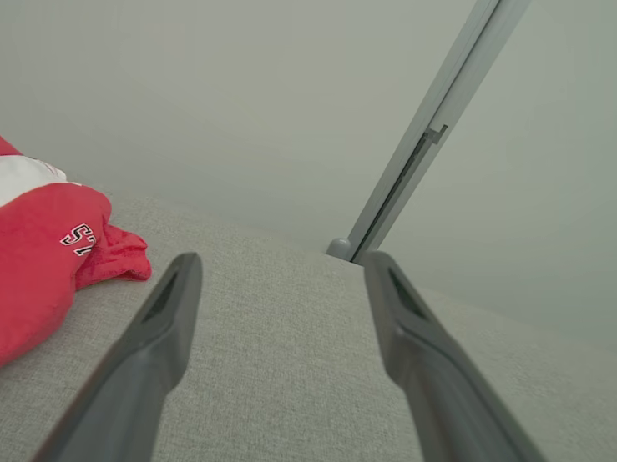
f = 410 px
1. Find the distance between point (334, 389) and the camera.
Somewhere near 277 mm.
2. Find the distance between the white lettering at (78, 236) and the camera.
Somewhere near 247 mm.
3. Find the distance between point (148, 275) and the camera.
Somewhere near 290 mm.
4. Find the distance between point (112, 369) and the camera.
Somewhere near 71 mm.
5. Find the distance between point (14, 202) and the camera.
Somewhere near 237 mm.
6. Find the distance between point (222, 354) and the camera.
Somewhere near 262 mm.
